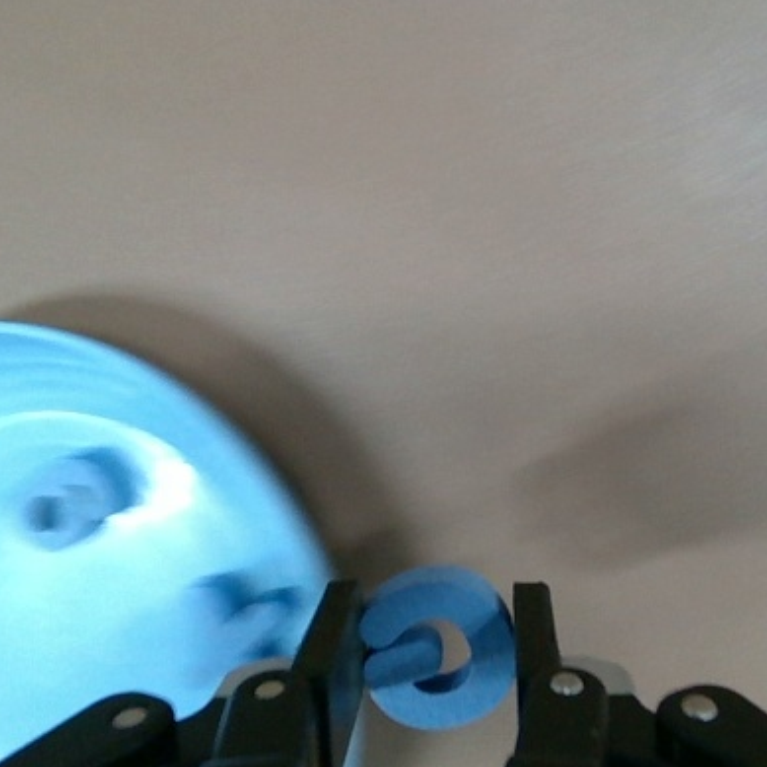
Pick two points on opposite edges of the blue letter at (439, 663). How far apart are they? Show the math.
True size ≈ 3.3 cm
Opposite edges: (431, 566), (445, 728)
Size in the image = √((445 − 431)² + (728 − 566)²) = 163 px
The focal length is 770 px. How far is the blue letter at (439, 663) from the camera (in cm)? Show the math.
Distance = focal length × true size / size in the image = 770 × 3.3 / 163 = 15.6 cm
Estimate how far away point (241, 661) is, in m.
0.22
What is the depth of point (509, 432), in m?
0.20
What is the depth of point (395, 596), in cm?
15.4
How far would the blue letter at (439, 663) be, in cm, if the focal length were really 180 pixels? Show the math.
Distance = focal length × true size / size in the image = 180 × 3.3 / 163 = 3.6 cm
